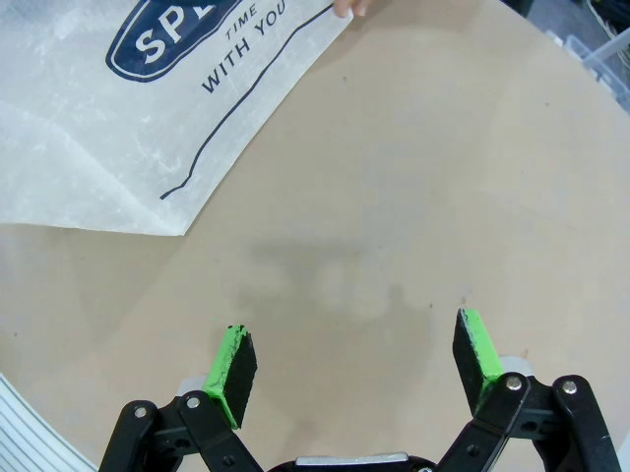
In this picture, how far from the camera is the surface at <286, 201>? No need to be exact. Somewhere near 25 centimeters.
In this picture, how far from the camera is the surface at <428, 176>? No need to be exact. Somewhere near 26 centimeters.
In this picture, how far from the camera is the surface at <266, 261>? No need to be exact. Somewhere near 25 centimeters.
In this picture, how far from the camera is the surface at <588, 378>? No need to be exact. Somewhere near 25 centimeters.
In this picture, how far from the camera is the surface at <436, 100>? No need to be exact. Somewhere near 27 centimeters.
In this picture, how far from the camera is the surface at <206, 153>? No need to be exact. Somewhere near 21 centimeters.
